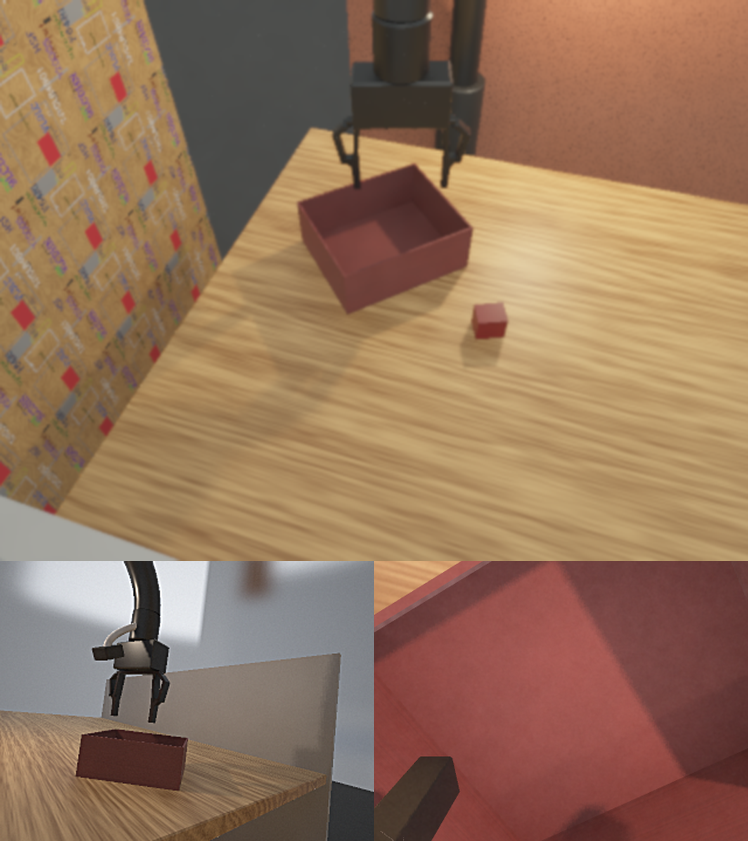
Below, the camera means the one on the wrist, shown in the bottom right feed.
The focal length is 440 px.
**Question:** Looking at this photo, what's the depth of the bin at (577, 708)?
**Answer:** 24.3 cm

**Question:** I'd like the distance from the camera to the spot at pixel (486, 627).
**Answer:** 23.1 cm

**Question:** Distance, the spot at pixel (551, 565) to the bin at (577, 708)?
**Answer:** 7.5 cm

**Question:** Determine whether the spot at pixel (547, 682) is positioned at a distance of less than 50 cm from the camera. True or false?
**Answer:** true

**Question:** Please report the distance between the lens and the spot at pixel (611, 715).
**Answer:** 24.2 cm

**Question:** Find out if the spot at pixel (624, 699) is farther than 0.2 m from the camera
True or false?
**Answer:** true

